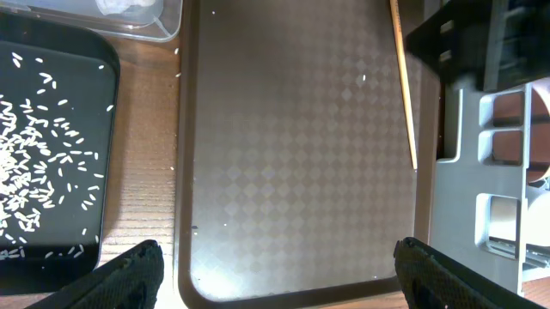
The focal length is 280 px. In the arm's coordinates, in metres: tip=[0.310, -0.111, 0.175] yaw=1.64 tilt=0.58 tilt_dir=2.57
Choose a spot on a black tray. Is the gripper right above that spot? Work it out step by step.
Black tray: at (79, 57)
Spot straight below the gripper: (206, 189)
Error right in the image ≈ -0.103 m
Error up in the image ≈ 0.111 m
Image right, in the arm's axes = (cos(yaw), sin(yaw)) = (cos(1.64), sin(1.64)) = (-0.069, 0.998)
Image up, in the arm's axes = (-sin(yaw), cos(yaw)) = (-0.998, -0.069)
Move = error right * image right + error up * image up = -0.103 * (-0.069, 0.998) + 0.111 * (-0.998, -0.069) = (-0.104, -0.110) m
New position = tip + move = (0.310, -0.111) + (-0.104, -0.110) = (0.206, -0.221) m
Distance to move = sqrt((-0.104)^2 + (-0.110)^2) = 0.151 m
Lined up (within 0.02 m)? 0.151 >= 0.02, so no
